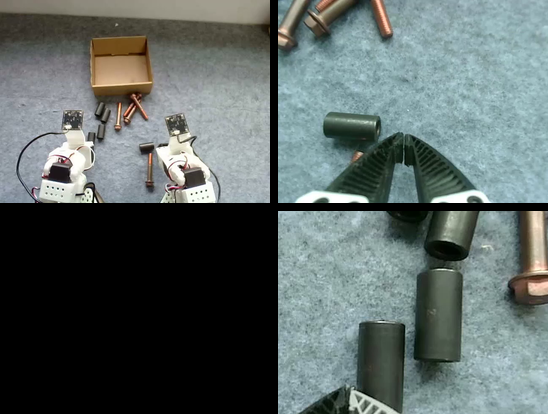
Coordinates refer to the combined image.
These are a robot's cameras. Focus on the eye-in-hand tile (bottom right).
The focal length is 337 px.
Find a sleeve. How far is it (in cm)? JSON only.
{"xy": [380, 363], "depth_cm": 12.2}
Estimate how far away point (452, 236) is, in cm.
12.7
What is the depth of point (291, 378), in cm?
13.4
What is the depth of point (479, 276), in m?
0.14
